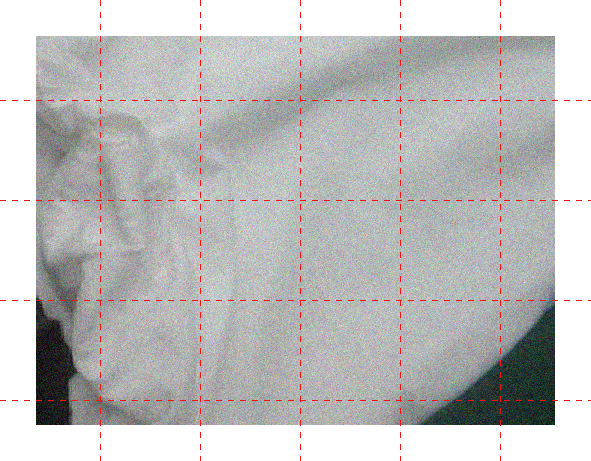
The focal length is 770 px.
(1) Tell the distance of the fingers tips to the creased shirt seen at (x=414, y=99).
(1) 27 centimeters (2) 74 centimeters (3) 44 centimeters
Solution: 1
